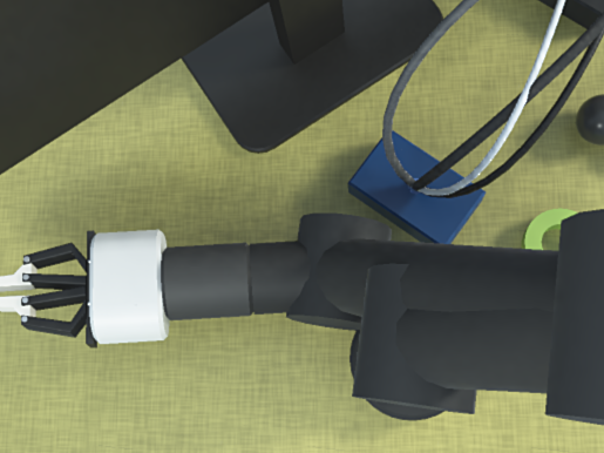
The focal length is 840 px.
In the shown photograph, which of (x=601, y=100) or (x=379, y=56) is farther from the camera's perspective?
(x=379, y=56)

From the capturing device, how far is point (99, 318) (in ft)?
2.096

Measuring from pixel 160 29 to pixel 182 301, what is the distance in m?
0.208

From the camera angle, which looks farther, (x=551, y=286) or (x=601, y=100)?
(x=601, y=100)

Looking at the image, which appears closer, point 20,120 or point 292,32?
point 20,120

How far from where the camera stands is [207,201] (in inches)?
29.91

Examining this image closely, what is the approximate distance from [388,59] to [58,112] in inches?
11.63

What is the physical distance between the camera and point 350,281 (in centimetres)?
58.1

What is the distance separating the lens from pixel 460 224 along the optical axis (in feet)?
2.299

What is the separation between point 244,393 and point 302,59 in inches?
11.94

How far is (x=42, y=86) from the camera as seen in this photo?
24.23 inches

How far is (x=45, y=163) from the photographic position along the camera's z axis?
2.565 feet

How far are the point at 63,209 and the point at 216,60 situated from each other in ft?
0.644

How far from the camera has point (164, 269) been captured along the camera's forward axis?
2.122 feet

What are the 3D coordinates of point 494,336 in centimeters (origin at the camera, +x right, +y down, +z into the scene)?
(9.1, 5.2, 40.1)

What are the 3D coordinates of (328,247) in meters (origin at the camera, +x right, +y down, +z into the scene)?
(0.021, 0.016, 0.647)

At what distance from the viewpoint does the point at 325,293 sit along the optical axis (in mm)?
636

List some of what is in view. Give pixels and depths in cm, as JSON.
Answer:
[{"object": "ball", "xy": [602, 120], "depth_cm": 70.2}]
